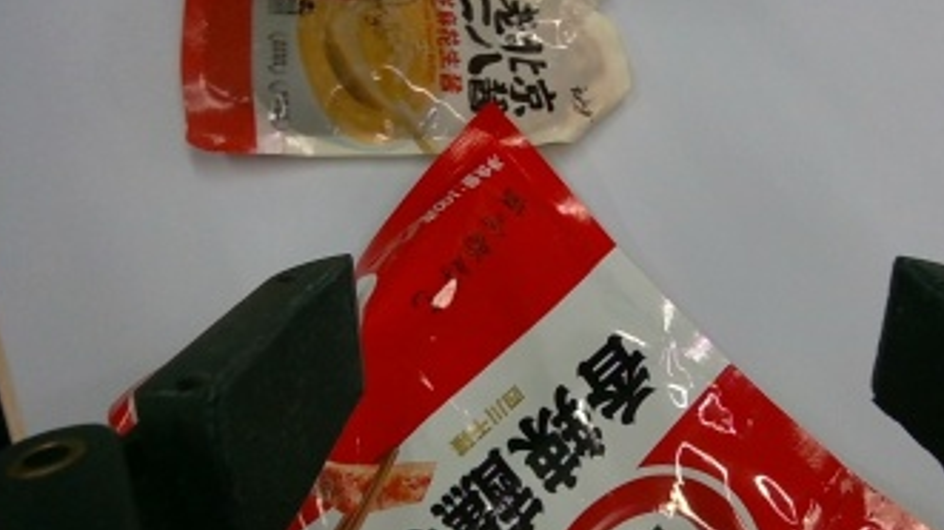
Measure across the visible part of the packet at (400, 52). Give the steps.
True size ≈ 16.2 cm
Edge pixels: (182, 61), (621, 44)
Size in the image = √((621 - 182)² + (61 - 44)²) = 439 px
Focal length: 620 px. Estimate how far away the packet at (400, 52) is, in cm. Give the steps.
Distance from the camera = focal length × true size / size in the image = 620 × 16.2 / 439 = 22.9 cm
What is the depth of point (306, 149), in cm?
21.5
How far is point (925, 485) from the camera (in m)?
0.216
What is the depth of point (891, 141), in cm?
27.8
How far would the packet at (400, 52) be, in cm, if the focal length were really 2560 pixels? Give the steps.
Distance from the camera = focal length × true size / size in the image = 2560 × 16.2 / 439 = 94.5 cm
